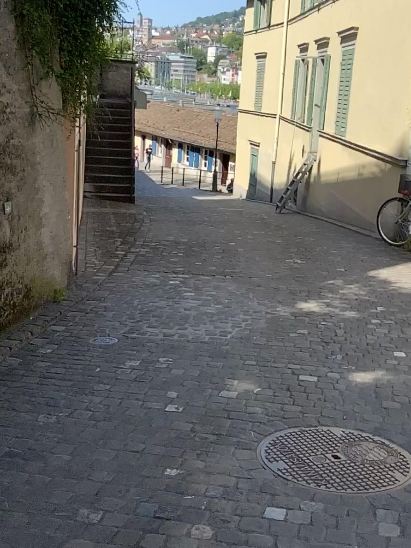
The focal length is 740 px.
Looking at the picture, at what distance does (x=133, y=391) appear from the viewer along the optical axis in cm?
409

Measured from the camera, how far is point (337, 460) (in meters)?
3.32

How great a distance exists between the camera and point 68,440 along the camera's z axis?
3433mm

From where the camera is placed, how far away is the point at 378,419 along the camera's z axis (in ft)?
12.5

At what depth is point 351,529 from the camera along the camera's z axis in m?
2.74

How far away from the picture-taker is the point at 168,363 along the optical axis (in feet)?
15.0

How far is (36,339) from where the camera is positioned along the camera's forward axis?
4961mm

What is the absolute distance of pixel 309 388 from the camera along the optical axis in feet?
14.0

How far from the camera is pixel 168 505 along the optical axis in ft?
9.41
